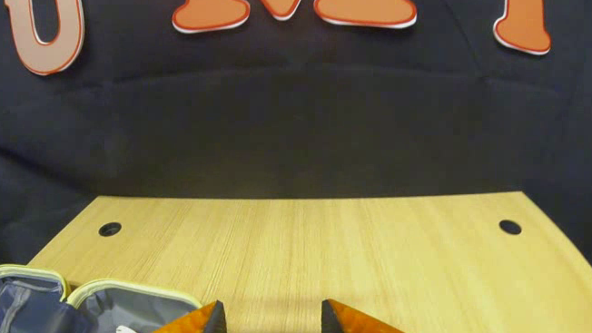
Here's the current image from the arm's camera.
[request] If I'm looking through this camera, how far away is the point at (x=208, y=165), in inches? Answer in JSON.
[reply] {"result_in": 22.2}
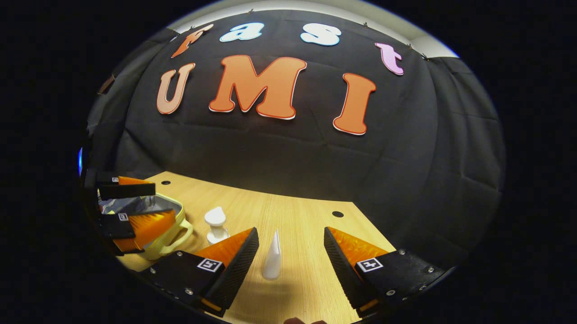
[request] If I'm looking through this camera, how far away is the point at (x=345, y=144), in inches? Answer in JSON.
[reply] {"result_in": 22.5}
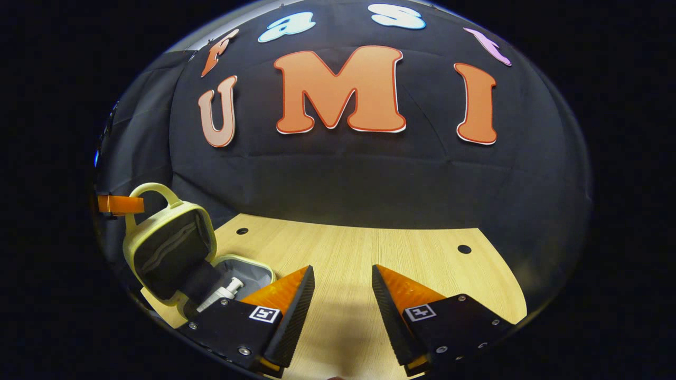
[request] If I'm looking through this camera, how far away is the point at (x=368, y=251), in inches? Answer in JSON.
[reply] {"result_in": 20.0}
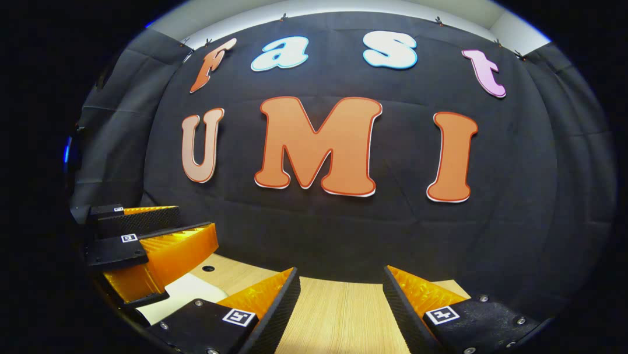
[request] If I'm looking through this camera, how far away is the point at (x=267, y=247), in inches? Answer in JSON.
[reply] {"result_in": 24.5}
